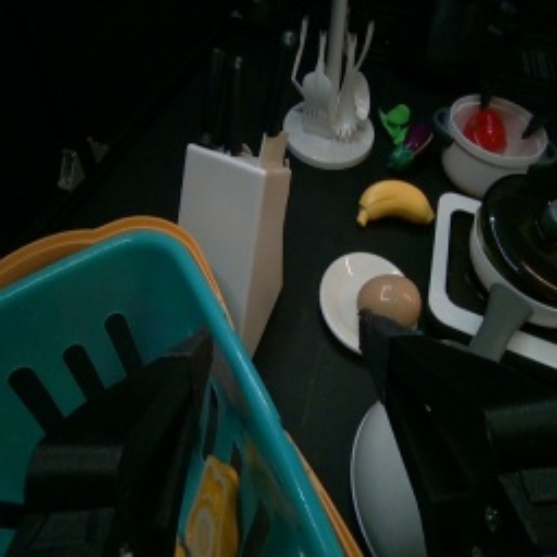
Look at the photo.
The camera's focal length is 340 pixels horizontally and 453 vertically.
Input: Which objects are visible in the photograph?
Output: The photograph shows a teal basket, a white knife block, a utensil stand, a banana, an egg, a plate, pots and a toy eggplant.
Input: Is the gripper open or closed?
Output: The gripper is open
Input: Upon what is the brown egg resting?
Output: On a small white plate
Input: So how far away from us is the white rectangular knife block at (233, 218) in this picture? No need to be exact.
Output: around 27 centimeters
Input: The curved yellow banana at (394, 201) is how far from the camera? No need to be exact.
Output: around 43 centimeters
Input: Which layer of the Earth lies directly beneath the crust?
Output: The mantle
